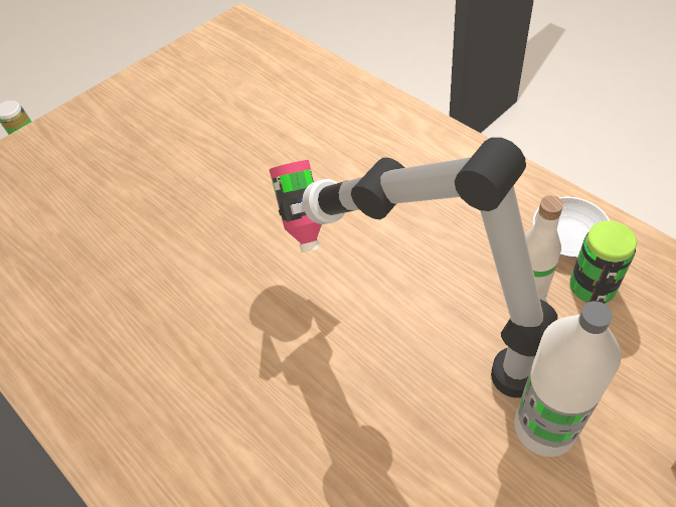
(1) What's the z-distance of the point at column 526, row 203 from the camera?
(1) 55.0 centimetres (2) 110.7 centimetres (3) 223.0 centimetres (4) 448.9 centimetres
Solution: (2)
(2) How far is the jar at column 603, row 262 from me, looking through this camera?
(1) 46.5 centimetres (2) 24.6 centimetres (3) 88.0 centimetres
Solution: (3)
(3) Of the point at column 183, row 87 and the bottle at column 293, row 188, which sits deeper in the scene?
(1) the point at column 183, row 87 (2) the bottle at column 293, row 188
Solution: (1)
(4) I want the one farther from the camera, the point at column 643, row 245 or the point at column 522, row 356.
(1) the point at column 643, row 245 (2) the point at column 522, row 356
Solution: (1)
(5) What's the range from the camera to the point at column 462, row 211?
(1) 111.1 centimetres (2) 74.5 centimetres
Solution: (1)
